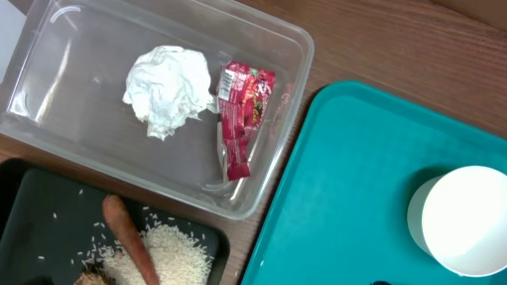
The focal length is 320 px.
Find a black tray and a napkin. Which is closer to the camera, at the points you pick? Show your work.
Black tray: at (24, 228), depth ≈ 38.3 cm
Napkin: at (167, 87), depth ≈ 33.1 cm
Compare the depths: 33.1 < 38.3
Closer to the camera: napkin
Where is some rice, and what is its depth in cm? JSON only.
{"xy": [177, 273], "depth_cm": 38.1}
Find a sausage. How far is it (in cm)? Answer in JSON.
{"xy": [130, 243], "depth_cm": 36.3}
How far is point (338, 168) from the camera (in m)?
0.395
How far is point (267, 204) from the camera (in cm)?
39.2
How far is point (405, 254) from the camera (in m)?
0.394
